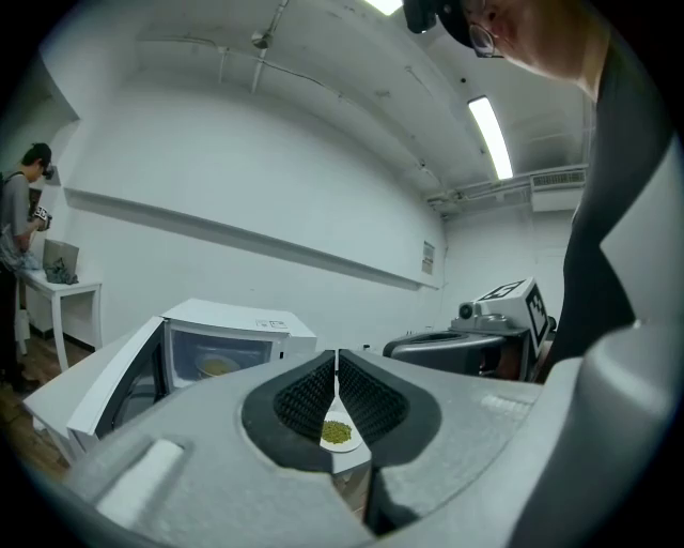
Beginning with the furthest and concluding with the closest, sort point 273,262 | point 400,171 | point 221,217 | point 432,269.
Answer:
1. point 432,269
2. point 400,171
3. point 273,262
4. point 221,217

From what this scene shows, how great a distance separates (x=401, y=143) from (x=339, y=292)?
6.745 ft

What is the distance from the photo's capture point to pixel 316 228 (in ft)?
5.189

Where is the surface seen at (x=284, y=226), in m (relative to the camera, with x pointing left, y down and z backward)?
(0.507, -0.421, -1.407)

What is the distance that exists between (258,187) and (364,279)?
157.3 cm

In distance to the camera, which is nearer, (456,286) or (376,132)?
(376,132)

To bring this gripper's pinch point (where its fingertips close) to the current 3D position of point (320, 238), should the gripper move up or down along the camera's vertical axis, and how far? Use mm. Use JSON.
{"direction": "up", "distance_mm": 399}

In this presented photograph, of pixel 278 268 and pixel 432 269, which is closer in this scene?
pixel 278 268

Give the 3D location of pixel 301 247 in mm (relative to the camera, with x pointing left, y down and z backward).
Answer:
(374, -239, -1542)

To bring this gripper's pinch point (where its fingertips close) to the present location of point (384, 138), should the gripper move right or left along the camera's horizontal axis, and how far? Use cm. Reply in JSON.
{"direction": "right", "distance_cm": 56.7}

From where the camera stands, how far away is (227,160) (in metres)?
1.073

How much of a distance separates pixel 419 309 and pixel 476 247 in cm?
170.3

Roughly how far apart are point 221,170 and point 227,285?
100.4 centimetres

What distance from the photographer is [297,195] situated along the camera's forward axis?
1453 mm

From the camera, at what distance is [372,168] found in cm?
196.4

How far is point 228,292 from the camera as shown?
1257mm

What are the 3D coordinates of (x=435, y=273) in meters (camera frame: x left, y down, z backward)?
(-1.875, 0.024, -2.909)

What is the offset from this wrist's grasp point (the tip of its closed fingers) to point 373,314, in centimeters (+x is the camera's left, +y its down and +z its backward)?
(-45.1, 52.6, -205.2)

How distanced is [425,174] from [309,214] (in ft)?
6.587

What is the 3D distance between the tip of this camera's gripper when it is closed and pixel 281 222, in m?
1.478

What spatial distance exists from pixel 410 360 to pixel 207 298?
1.605 m

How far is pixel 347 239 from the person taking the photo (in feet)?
5.866

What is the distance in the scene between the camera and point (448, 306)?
2892 millimetres

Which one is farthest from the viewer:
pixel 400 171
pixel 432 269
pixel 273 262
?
pixel 432 269

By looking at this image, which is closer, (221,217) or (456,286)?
(221,217)

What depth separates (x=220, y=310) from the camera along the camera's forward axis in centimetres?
47.7

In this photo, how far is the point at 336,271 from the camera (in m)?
1.828
